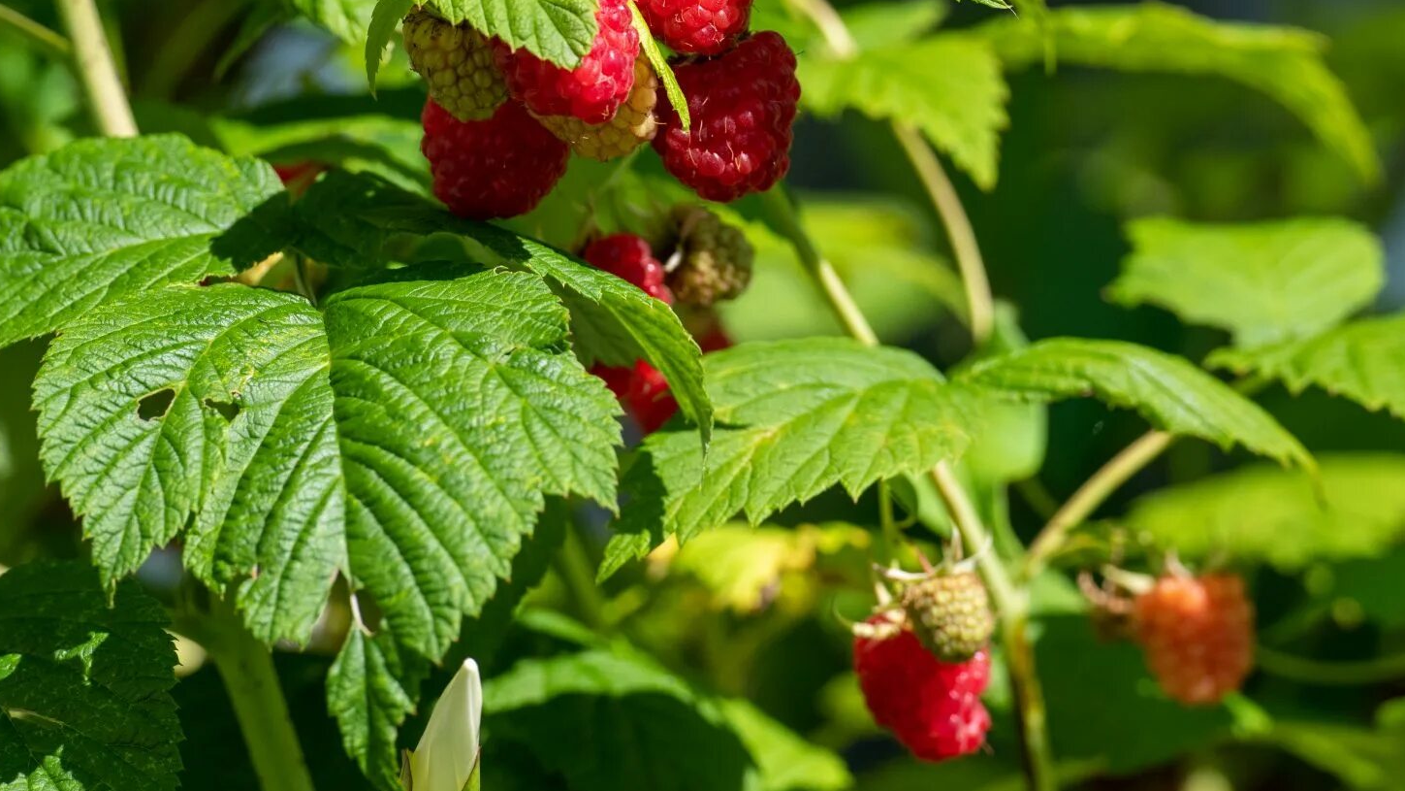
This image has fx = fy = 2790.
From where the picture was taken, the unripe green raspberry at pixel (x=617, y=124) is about 30 cm away.
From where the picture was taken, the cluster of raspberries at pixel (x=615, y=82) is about 29 cm away.
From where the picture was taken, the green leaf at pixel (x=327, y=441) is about 28 cm away.
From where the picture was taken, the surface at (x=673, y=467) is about 32 cm away.
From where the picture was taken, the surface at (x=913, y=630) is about 35 cm away.
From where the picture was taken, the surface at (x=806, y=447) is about 32 cm away.
